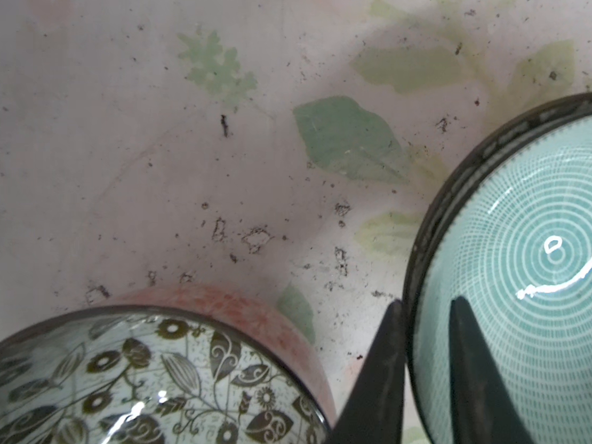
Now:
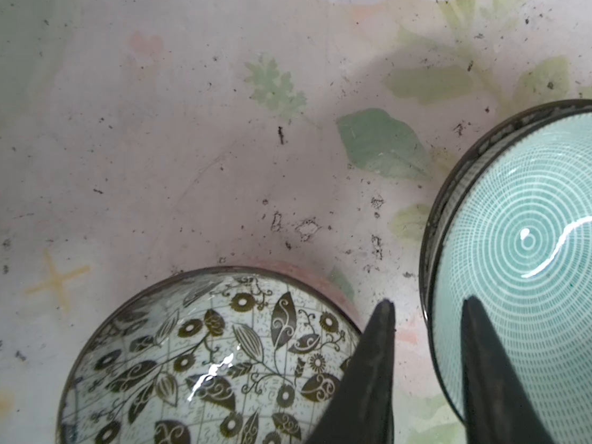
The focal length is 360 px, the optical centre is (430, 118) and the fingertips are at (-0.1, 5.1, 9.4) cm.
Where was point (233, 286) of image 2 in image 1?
[159, 310]
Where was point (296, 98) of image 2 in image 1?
[243, 81]
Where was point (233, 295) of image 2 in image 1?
[160, 322]
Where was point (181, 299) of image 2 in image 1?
[86, 332]
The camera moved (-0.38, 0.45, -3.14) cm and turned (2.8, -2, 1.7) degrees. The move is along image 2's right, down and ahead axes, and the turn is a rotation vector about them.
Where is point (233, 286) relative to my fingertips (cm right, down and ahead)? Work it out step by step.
In image 1: (159, 310)
Lens distortion: small
Corrected for the turn = (159, 310) rotated by (-2.8, 2, -1.7) degrees = (177, 336)
Parallax in x = 177 − 233 = -56 px
Pixels from centre = 177 − 430 = -253 px
Depth = (focal length × move right − pixels from centre × move ahead) / parallax = (360 × (-0.38) − (-253) × (-3.14)) / (-56) = (-136.8 − 794.42) / (-56) = -931.22 / (-56) = 16.6 cm
Right of the camera ≈ -9.1 cm
Down from the camera ≈ 7.2 cm
Offset = (right, down, depth) − fingertips = (-9.1, 7.2, 16.6) − (-0.1, 5.1, 9.4) = (-9.0, 2.1, 7.2) cm
Between the fingers? no
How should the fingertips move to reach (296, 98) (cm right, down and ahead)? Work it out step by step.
In image 1: (243, 81)
Lens distortion: small
Corrected for the turn = (243, 81) rotated by (-2.8, 2, -1.7) degrees = (259, 104)
Parallax in x = 259 − 296 = -37 px
Pixels from centre = 259 − 430 = -171 px
Depth = (focal length × move right − pixels from centre × move ahead) / parallax = (360 × (-0.38) − (-171) × (-3.14)) / (-37) = (-136.8 − 536.94) / (-37) = -673.74 / (-37) = 18.2 cm
Right of the camera = (x − centre x) × depth / focal length = (296 − 430) × 18.2 / 360 = -6.8 cm
Down from the camera = (y − centre y) × depth / focal length = (98 − 118) × 18.2 / 360 = -1.0 cm
Offset = (right, down, depth) − fingertips = (-6.8, -1.0, 18.2) − (-0.1, 5.1, 9.4) = (-6.7, -6.1, 8.8) cm
Between the fingers? no
